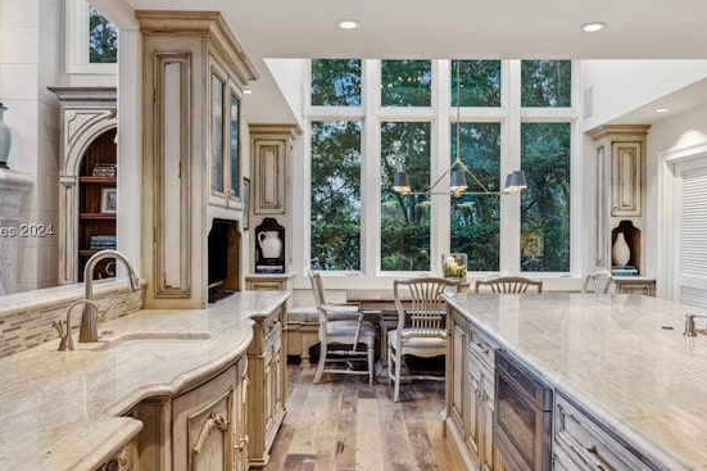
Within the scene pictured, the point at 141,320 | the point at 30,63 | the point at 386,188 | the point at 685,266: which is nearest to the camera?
the point at 141,320

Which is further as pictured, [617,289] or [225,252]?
[617,289]

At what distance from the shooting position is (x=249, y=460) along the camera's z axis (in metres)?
2.85

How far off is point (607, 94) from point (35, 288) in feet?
18.9

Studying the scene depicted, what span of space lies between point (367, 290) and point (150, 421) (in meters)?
3.86

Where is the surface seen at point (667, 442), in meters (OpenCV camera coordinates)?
(0.61, 0.40, 0.98)

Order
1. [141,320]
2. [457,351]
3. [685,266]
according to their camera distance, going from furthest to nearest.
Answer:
[685,266], [457,351], [141,320]

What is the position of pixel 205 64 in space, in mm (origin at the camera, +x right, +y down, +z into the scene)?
(-804, -931, 2811)

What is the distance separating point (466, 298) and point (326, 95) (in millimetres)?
3798

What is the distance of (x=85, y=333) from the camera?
1.99 metres

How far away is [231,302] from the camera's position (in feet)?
10.3

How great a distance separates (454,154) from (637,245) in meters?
2.33

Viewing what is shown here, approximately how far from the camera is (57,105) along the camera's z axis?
4.16 m

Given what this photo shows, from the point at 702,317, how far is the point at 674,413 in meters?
1.50

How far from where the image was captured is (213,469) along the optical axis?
1.80 m

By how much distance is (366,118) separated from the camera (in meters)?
6.14

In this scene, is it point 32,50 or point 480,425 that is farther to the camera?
point 32,50

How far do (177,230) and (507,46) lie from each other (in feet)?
7.71

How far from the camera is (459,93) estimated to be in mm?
6209

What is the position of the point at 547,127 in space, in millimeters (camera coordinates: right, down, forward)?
(2391, -1330, 6269)

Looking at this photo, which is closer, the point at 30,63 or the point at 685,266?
the point at 30,63

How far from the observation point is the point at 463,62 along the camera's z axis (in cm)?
620

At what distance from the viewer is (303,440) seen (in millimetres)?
3445
